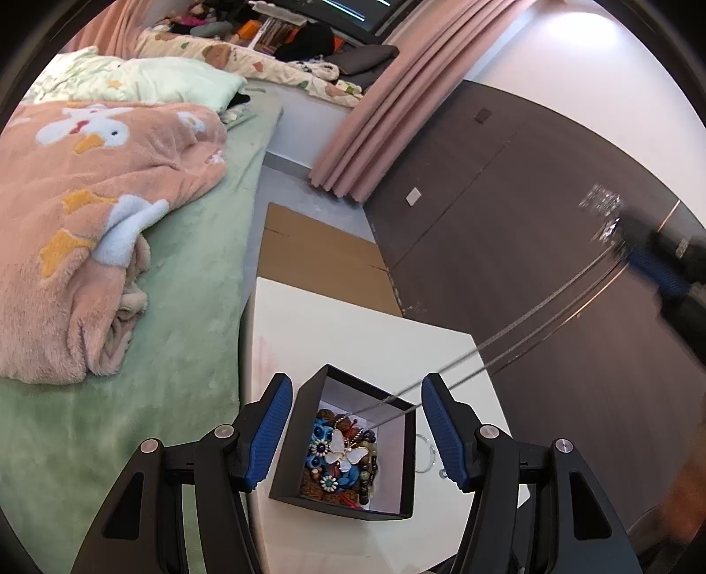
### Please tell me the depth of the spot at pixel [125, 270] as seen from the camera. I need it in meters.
The spot at pixel [125, 270] is at a depth of 0.19 meters.

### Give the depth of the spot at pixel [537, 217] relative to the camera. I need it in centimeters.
Seen from the camera, the spot at pixel [537, 217] lies at a depth of 76 centimeters.

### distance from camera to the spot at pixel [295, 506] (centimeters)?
From the viewpoint of this photo, the spot at pixel [295, 506] is 18 centimeters away.

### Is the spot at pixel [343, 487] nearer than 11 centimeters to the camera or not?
no

